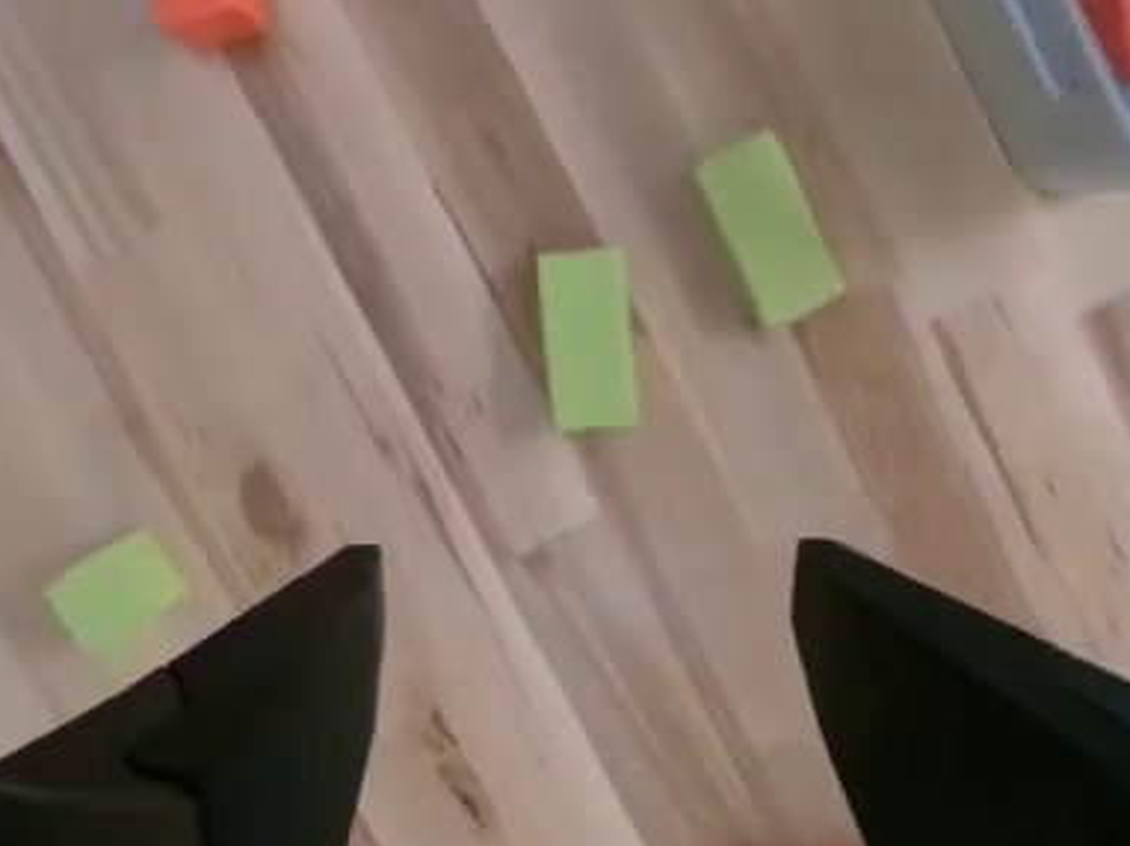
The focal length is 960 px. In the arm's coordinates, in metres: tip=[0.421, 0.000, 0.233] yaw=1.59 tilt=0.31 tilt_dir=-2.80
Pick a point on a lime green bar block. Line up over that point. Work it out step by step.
Lime green bar block: at (749, 187)
Going straight down, the gripper lands at: (607, 425)
Gap right in the image ≈ 0.049 m
Gap up in the image ≈ 0.083 m
Image right, in the arm's axes = (cos(yaw), sin(yaw)) = (cos(1.59), sin(1.59)) = (-0.019, 1.000)
Image up, in the arm's axes = (-sin(yaw), cos(yaw)) = (-1.000, -0.019)
Move = gap right * image right + gap up * image up = 0.049 * (-0.019, 1.000) + 0.083 * (-1.000, -0.019) = (-0.084, 0.047) m
Goal = tip + move = (0.421, 0.000) + (-0.084, 0.047) = (0.337, 0.047) m
Distance to move = sqrt((-0.084)^2 + 0.047^2) = 0.096 m
Lined up already (within 0.02 m)? 0.096 >= 0.02, so no
